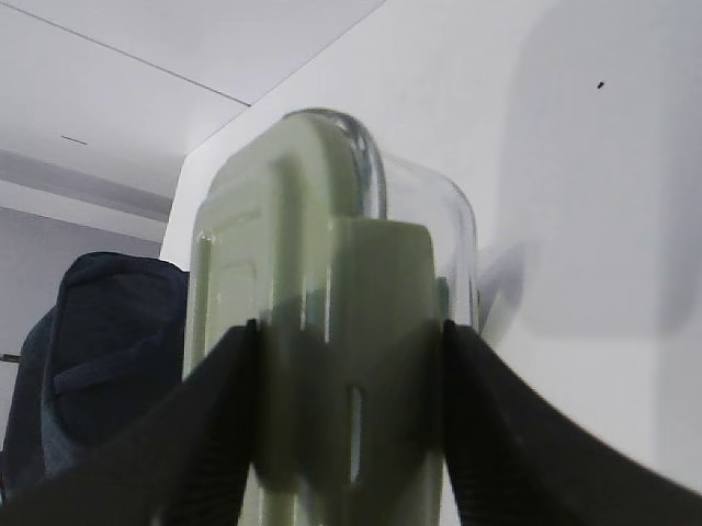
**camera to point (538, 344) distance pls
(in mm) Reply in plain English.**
It's roughly 272 millimeters from the lens.

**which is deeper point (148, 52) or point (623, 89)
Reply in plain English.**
Farther: point (148, 52)

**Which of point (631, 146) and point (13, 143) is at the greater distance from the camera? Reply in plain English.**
point (13, 143)

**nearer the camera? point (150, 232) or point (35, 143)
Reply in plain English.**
Going with point (35, 143).

